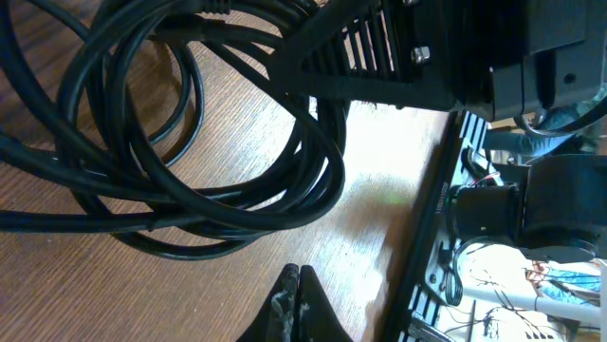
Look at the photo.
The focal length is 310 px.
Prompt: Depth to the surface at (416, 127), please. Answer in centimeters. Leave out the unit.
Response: 37.3

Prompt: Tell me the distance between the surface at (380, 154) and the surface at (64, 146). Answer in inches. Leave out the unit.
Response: 11.0

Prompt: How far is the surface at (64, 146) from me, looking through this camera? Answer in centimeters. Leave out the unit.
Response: 9.1

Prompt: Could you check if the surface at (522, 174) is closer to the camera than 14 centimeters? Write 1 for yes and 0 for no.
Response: 0

